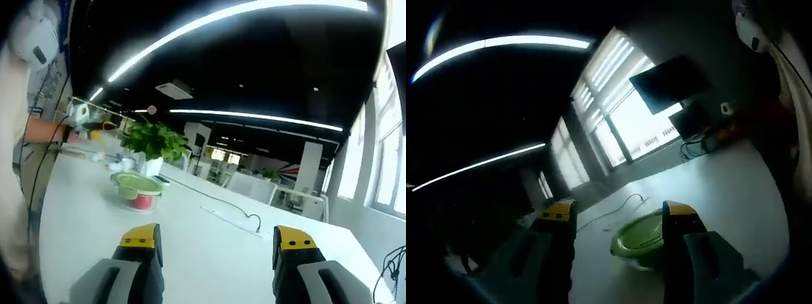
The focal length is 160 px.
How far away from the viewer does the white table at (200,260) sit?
26.9 cm
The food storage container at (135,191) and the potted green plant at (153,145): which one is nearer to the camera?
the food storage container
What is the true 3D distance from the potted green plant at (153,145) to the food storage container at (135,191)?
45.7 cm
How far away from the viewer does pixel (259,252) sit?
33.7 cm
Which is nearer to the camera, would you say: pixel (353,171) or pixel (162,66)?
pixel (353,171)
